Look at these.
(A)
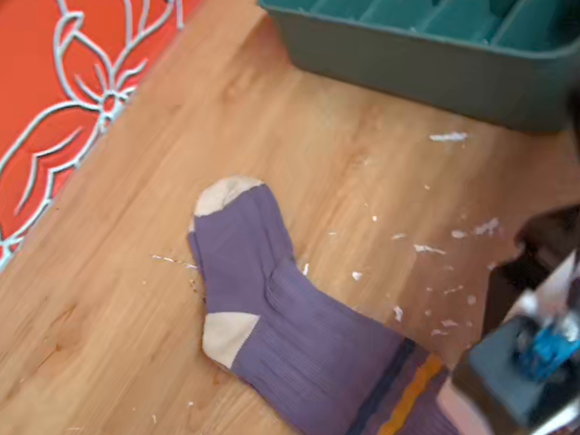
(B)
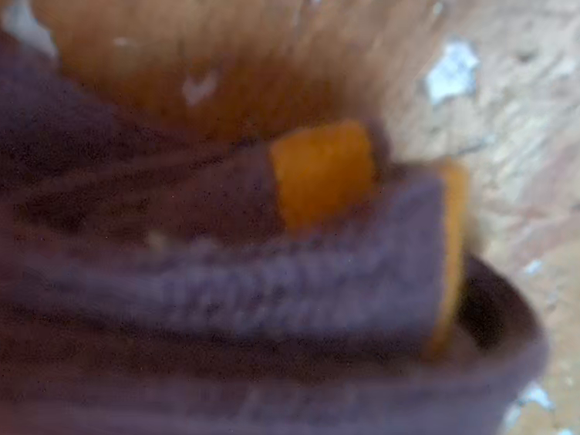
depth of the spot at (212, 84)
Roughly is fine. 0.06 meters
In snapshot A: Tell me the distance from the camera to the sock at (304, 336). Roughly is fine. 0.39 meters
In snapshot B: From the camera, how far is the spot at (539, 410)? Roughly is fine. 0.09 meters
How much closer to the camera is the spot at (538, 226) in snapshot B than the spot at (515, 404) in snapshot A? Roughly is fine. 0.11 meters
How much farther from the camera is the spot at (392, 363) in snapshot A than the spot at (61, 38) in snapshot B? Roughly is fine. 0.30 meters
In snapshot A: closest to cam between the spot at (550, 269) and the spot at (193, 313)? The spot at (550, 269)
